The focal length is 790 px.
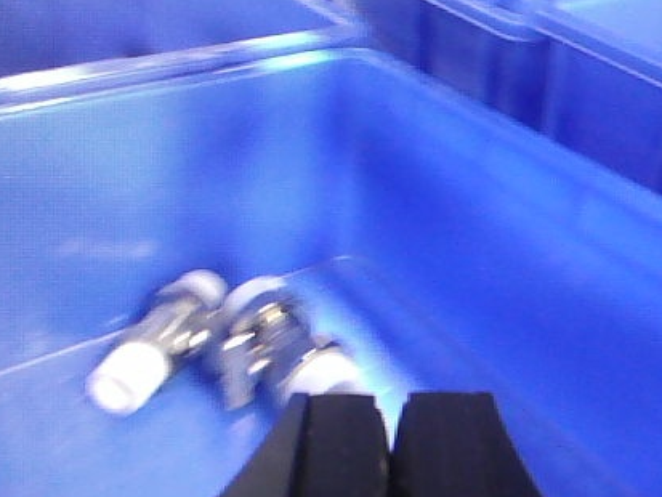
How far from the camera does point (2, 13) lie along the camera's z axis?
0.778 m

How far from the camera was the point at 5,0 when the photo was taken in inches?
30.56

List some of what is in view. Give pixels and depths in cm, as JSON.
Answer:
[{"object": "blue box", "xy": [523, 239], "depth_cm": 40.7}]

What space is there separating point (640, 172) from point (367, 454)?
0.456m

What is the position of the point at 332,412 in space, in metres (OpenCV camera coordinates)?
(0.000, 0.022, 0.107)

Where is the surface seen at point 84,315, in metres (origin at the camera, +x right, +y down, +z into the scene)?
(-0.141, 0.038, 0.466)

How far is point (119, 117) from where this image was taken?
42.4cm

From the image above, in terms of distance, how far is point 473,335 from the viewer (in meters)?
0.468

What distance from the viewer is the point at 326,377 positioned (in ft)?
1.352

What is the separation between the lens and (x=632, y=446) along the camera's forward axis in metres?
0.380

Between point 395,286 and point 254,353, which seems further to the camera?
point 395,286

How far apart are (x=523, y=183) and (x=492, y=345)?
0.107 metres

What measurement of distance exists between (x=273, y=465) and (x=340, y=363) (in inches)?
12.55

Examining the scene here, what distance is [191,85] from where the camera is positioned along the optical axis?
0.445 metres

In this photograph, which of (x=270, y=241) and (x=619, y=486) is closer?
(x=619, y=486)

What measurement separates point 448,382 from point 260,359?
0.108 meters

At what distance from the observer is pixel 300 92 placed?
1.565 ft
